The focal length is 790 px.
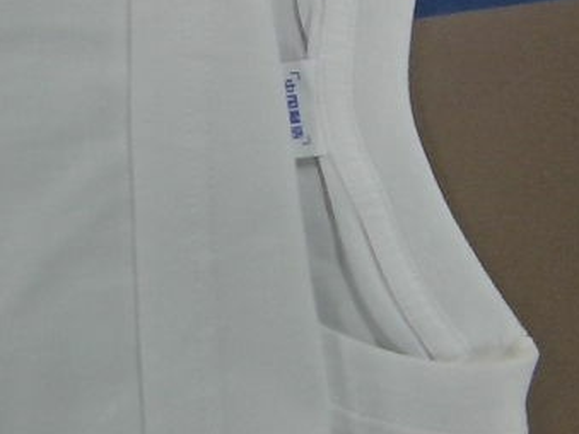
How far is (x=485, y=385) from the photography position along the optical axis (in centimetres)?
23.3

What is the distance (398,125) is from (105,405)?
0.384ft

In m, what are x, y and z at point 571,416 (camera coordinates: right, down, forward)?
(0.081, 0.057, 0.238)

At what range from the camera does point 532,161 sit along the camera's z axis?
0.244m

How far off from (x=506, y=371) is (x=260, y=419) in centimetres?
7.2

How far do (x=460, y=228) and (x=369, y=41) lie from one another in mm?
62

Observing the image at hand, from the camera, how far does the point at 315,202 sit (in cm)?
23.3

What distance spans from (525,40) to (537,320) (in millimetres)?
85

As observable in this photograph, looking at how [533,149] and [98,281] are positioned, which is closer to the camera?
[98,281]

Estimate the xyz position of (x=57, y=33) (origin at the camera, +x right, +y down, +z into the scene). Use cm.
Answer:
(-6.9, -5.5, 22.9)

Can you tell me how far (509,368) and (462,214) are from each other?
0.046m

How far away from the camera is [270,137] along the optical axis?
231 millimetres

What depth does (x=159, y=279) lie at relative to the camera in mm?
226

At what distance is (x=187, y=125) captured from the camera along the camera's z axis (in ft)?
0.757

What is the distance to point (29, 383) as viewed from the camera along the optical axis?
0.218 m

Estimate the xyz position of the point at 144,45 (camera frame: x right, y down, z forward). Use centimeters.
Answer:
(-4.3, -5.1, 23.2)

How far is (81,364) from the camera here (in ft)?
0.725

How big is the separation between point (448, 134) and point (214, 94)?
7.2 cm

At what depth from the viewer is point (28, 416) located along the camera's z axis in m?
0.218
